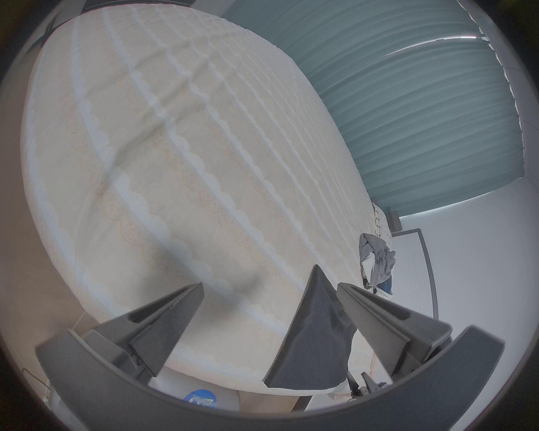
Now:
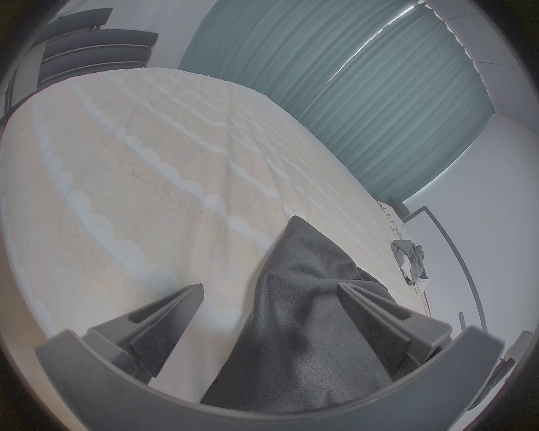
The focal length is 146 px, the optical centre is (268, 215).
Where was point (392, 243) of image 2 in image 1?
[363, 235]
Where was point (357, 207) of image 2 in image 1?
[329, 170]
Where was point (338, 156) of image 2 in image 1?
[348, 144]
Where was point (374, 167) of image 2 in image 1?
[382, 169]
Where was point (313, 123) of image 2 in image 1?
[334, 102]
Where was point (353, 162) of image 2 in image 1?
[362, 156]
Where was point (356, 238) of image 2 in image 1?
[290, 171]
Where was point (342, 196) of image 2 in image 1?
[308, 144]
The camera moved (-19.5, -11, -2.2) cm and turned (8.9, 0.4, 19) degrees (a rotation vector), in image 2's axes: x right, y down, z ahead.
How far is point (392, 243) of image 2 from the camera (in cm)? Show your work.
Same point in image 1: (363, 235)
Lens distortion: too large to triangulate
Depth by eye: about 60.3 cm
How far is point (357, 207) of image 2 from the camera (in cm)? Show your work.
Same point in image 1: (329, 170)
Lens distortion: too large to triangulate
Depth by eye: about 51.9 cm
